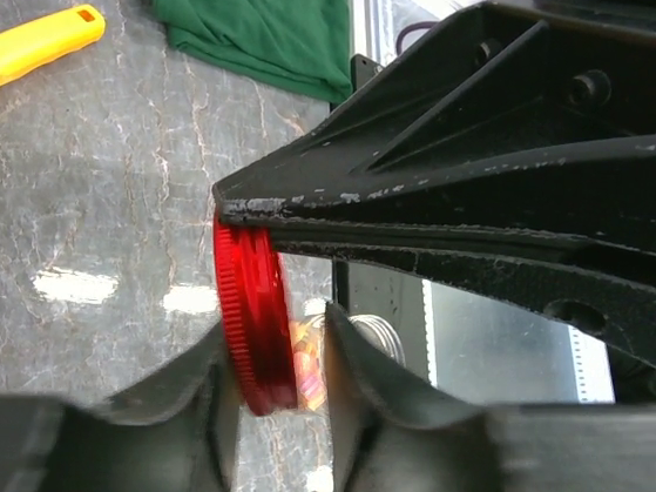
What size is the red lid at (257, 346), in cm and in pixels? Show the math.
Real span ≈ 4.6 cm
Endpoints: (244, 228), (266, 414)
Span in the image = √((266 − 244)² + (414 − 228)²) = 187 px
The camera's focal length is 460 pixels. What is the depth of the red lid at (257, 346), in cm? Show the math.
Distance = focal length × real span / span in the image = 460 × 4.6 / 187 = 11.3 cm
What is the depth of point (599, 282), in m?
0.078
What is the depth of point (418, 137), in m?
0.098
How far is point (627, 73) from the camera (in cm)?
8.1
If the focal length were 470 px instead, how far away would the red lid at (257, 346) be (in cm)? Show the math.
Distance = focal length × real span / span in the image = 470 × 4.6 / 187 = 11.6 cm
